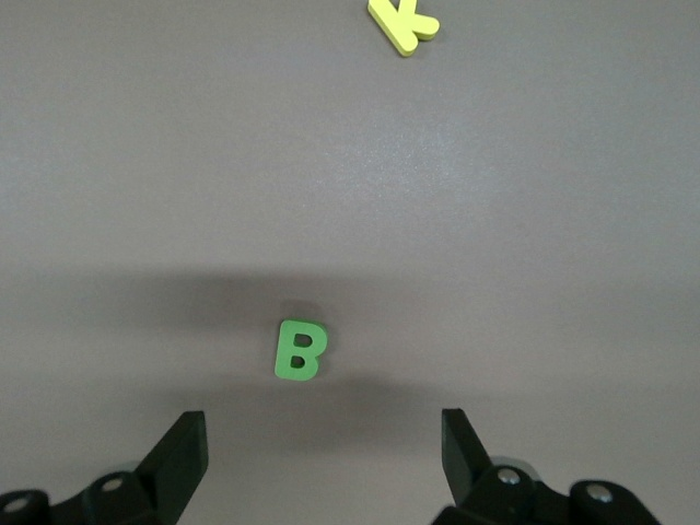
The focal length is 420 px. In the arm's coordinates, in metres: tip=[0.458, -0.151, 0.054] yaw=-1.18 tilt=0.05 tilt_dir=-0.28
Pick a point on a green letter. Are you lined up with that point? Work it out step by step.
Green letter: pixel (302, 343)
Spot straight below the gripper: (327, 367)
Gap right in the picture ~ -0.013 m
Gap up in the picture ~ 0.014 m
Picture right, in the arm's axes = (cos(yaw), sin(yaw)) = (cos(-1.18), sin(-1.18)) = (0.381, -0.925)
Picture up, in the arm's axes = (-sin(yaw), cos(yaw)) = (0.925, 0.381)
Move = gap right * picture right + gap up * picture up = -0.013 * (0.381, -0.925) + 0.014 * (0.925, 0.381) = (0.008, 0.017) m
New position = tip + move = (0.458, -0.151) + (0.008, 0.017) = (0.466, -0.134) m
Distance to move = sqrt(0.008**2 + 0.017**2) = 0.019 m
Lined up (within 0.02 m)? 0.019 < 0.02, so yes
